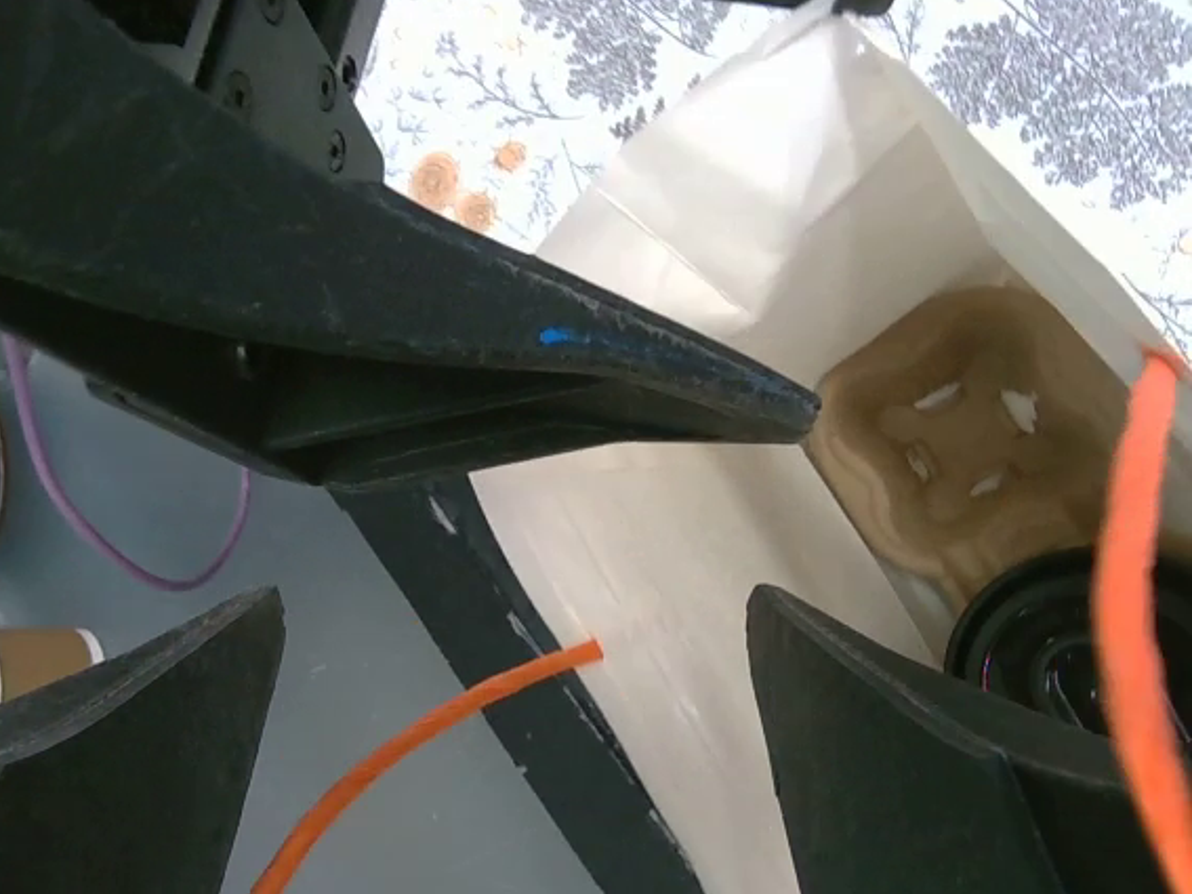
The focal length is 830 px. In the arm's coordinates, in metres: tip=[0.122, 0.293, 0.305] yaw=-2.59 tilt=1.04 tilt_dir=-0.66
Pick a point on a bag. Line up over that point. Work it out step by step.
Bag: at (810, 196)
Where the gripper would land: (821, 575)
Error right in the image: about 0.043 m
Error up in the image: about 0.086 m
Image right, in the arm's axes = (cos(yaw), sin(yaw)) = (cos(-2.59), sin(-2.59)) = (-0.852, -0.524)
Image up, in the arm's axes = (-sin(yaw), cos(yaw)) = (0.524, -0.852)
Move = error right * image right + error up * image up = 0.043 * (-0.852, -0.524) + 0.086 * (0.524, -0.852) = (0.008, -0.096) m
New position = tip + move = (0.122, 0.293) + (0.008, -0.096) = (0.130, 0.197) m
Distance to move = sqrt(0.008^2 + (-0.096)^2) = 0.096 m
Already lined up (within 0.02 m)? 0.096 >= 0.02, so no
